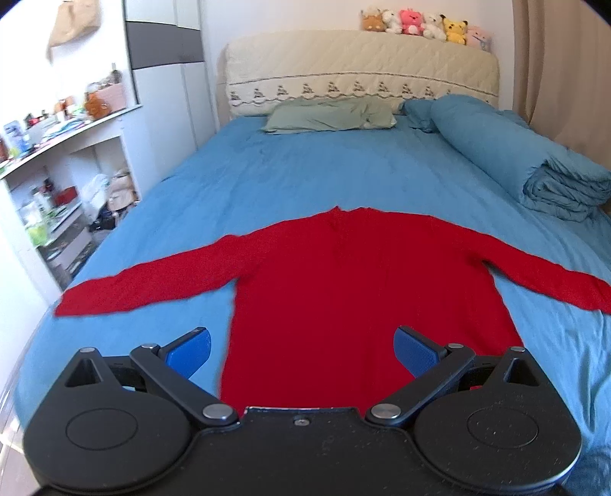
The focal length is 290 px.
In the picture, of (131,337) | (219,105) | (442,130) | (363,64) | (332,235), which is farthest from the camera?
(219,105)

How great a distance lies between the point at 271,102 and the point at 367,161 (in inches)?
43.33

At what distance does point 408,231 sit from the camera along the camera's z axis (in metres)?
0.597

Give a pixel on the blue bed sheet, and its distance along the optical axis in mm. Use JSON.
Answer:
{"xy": [305, 171], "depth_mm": 914}

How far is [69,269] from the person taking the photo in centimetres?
97.3

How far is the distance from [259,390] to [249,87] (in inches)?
74.55

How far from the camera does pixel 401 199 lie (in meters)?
0.725

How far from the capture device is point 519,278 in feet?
1.453

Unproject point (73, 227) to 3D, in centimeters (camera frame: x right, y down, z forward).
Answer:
(-104.1, -15.9, 99.5)

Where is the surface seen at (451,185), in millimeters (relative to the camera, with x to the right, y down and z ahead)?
(478, -244, 785)

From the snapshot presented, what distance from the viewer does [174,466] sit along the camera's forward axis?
41 millimetres

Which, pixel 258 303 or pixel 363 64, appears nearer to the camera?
pixel 258 303

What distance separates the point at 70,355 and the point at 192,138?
5.153 feet

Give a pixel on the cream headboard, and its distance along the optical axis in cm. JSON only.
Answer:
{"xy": [359, 68], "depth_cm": 148.0}

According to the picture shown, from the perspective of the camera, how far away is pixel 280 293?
486 millimetres

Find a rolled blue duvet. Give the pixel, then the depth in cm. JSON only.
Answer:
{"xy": [535, 160], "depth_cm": 58.3}

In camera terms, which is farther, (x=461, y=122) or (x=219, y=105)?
(x=219, y=105)

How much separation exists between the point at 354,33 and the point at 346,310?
5.964 feet

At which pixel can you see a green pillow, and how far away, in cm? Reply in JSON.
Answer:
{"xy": [332, 114], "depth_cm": 135.1}

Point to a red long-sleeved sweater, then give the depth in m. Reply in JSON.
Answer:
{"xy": [343, 275], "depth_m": 0.510}

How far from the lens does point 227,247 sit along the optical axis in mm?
601

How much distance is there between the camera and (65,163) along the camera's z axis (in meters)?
0.933
